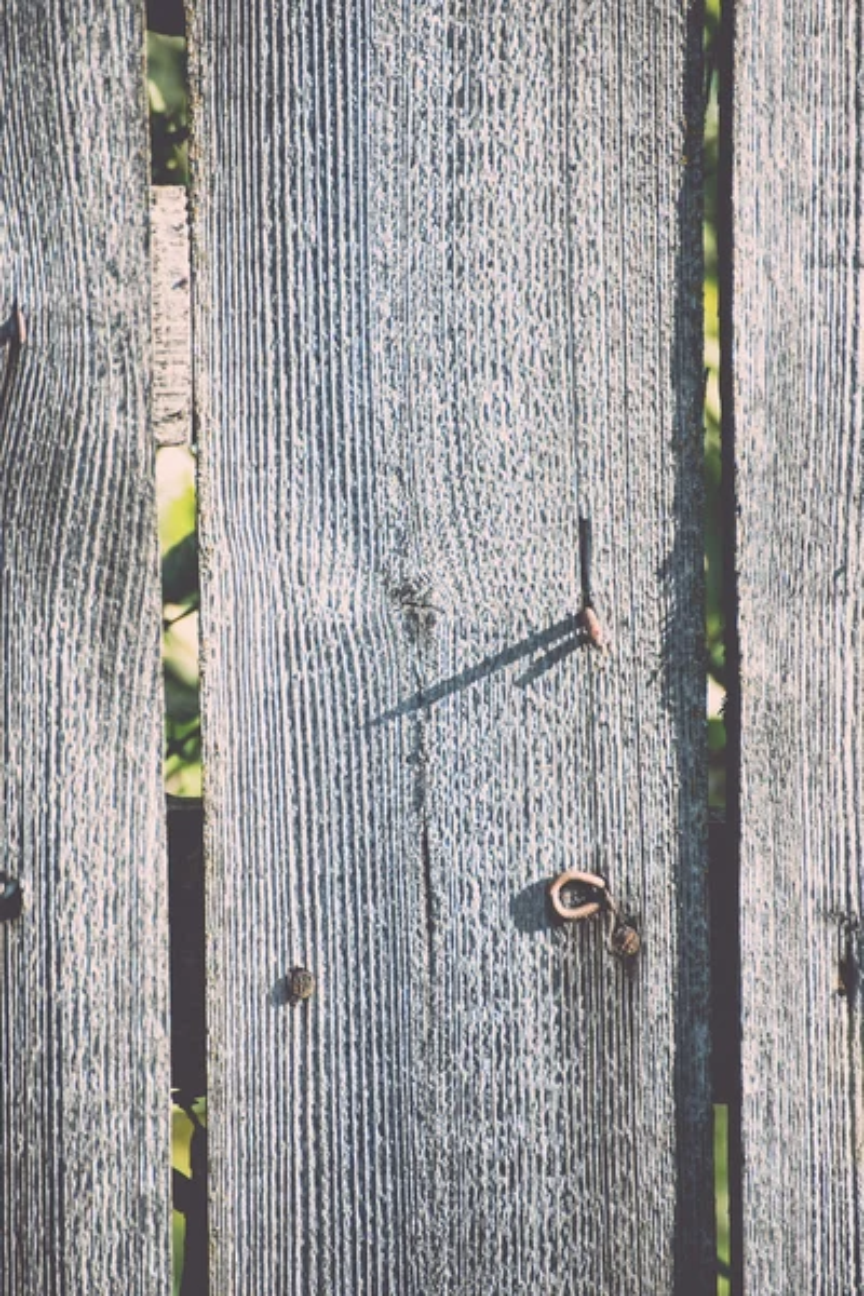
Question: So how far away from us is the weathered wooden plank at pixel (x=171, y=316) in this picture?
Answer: The distance from the camera to the weathered wooden plank at pixel (x=171, y=316) comes out to 52.2 cm.

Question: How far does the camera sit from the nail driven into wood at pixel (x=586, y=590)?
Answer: The depth of the nail driven into wood at pixel (x=586, y=590) is 52.5 cm.

